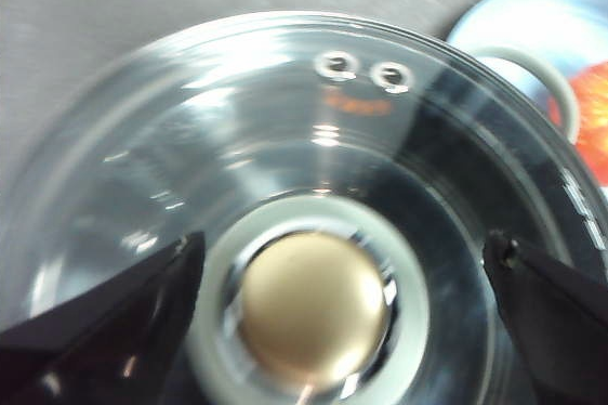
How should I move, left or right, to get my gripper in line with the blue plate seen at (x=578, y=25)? Right.
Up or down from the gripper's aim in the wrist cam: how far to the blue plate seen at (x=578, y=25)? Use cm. Up: 2.6 centimetres.
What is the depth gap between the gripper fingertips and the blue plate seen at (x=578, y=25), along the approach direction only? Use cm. About 27.3 centimetres.
